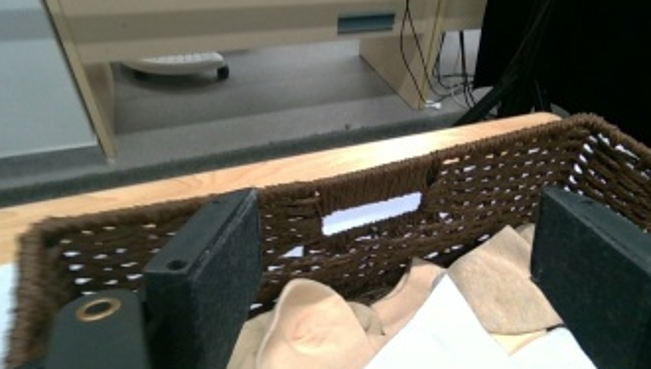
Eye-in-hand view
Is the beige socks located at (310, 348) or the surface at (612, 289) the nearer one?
the surface at (612, 289)
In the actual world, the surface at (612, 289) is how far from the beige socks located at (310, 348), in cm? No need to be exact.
22 centimeters
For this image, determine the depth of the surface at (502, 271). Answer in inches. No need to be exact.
13 inches
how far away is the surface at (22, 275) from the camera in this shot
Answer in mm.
190 millimeters
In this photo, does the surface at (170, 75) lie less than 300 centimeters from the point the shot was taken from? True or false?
true
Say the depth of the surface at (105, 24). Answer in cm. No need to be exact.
124 centimeters
